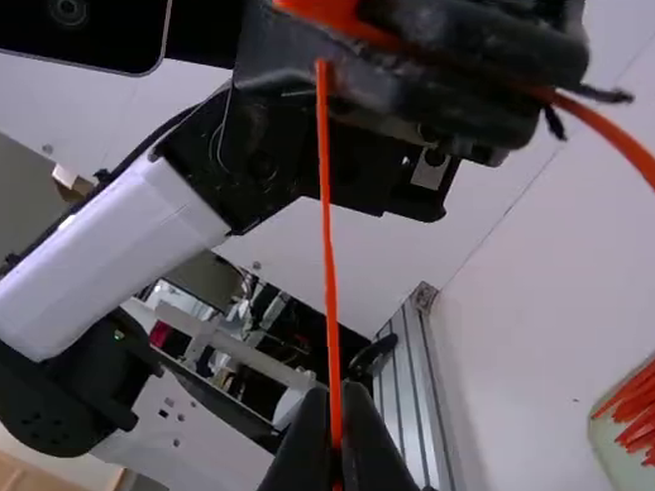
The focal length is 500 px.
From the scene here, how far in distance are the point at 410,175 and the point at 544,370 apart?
478mm

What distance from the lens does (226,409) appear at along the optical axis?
0.887 metres

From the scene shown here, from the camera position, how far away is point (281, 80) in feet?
0.291

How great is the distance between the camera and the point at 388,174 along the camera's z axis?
5.67 inches

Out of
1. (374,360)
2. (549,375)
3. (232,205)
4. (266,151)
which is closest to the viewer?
(266,151)

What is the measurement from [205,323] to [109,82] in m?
0.659

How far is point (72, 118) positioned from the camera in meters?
0.775

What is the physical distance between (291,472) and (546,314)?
23.24 inches

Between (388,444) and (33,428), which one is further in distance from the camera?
(33,428)

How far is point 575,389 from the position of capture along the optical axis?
493mm

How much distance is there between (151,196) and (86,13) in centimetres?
13.7

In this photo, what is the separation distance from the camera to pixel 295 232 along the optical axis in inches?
33.05

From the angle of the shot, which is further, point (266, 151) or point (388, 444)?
point (266, 151)

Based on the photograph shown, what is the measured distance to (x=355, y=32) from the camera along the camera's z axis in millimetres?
54

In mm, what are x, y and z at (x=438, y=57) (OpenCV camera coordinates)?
(11, -18, 47)

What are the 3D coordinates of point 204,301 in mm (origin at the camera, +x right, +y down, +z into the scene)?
(-458, 209, 1861)

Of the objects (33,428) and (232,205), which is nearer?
(232,205)

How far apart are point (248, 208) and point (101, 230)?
0.087 m

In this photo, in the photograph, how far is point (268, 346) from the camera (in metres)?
1.884

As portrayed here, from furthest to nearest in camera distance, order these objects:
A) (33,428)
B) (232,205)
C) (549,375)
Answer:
(549,375)
(33,428)
(232,205)

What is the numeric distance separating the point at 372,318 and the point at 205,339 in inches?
19.93

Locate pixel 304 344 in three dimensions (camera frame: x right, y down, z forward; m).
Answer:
(-0.090, 0.384, 1.942)

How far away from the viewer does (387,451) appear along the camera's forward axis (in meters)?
0.067
